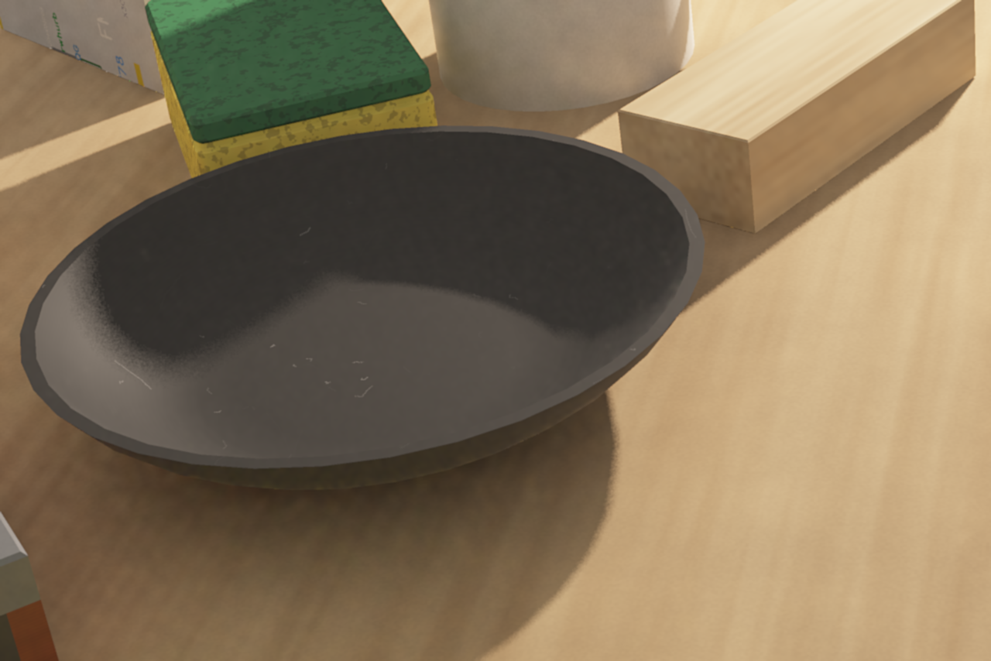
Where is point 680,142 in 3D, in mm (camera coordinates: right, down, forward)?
(41, -42, 467)

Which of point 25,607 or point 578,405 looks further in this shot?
point 578,405

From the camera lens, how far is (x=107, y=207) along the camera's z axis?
0.520m

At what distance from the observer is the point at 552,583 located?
365 millimetres

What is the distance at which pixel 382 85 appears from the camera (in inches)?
18.88

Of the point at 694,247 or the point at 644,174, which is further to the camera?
the point at 644,174

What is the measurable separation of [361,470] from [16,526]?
0.079 meters

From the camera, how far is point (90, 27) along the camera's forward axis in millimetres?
592

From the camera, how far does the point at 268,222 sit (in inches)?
18.47

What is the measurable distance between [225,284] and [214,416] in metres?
0.047

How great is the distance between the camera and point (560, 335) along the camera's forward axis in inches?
16.89

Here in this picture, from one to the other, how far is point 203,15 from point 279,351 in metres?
0.126

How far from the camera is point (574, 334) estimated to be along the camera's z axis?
1.401ft

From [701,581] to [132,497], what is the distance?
0.115m

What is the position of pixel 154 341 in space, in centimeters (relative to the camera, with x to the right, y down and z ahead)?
(-7.1, 0.2, 44.0)

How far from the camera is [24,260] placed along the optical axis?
1.642 ft
